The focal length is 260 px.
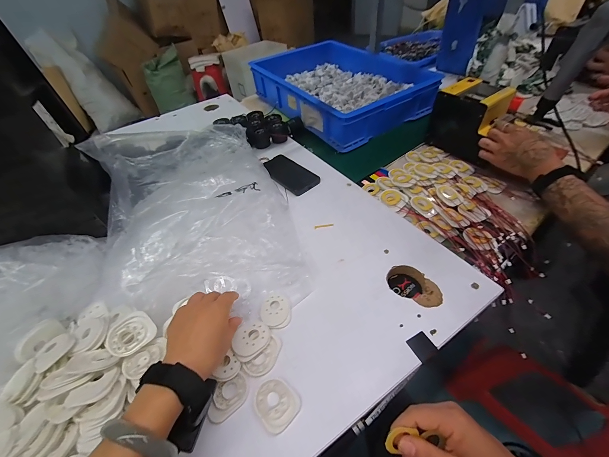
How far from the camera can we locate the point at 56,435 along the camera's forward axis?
30.9 cm

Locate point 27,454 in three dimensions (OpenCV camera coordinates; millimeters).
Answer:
(-320, 261, 303)

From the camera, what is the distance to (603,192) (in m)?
0.71

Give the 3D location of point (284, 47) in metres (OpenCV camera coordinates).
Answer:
(-0.182, -1.683, 2.440)

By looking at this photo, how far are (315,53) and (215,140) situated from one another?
0.73 meters

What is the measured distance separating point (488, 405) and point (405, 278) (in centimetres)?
72.3

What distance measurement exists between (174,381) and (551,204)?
2.187ft

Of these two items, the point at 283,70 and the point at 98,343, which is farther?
the point at 283,70

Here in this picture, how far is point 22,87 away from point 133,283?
40.8 cm

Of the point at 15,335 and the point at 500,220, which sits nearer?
the point at 15,335

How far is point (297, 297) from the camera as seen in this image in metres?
0.43

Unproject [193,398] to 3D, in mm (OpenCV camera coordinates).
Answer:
(-114, 175, 270)

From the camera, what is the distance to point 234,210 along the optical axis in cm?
47.8

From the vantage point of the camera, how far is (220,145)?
0.66m

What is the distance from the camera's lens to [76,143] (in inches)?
21.71

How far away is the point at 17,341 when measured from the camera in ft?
1.22

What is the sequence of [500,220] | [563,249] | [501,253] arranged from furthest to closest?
[563,249] > [500,220] > [501,253]

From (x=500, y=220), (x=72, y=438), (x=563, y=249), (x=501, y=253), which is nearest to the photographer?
(x=72, y=438)

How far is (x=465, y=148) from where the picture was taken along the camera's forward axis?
0.66 meters

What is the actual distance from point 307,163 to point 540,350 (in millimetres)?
647

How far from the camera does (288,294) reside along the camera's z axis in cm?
43.2

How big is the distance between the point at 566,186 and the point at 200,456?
0.70m

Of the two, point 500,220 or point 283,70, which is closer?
point 500,220
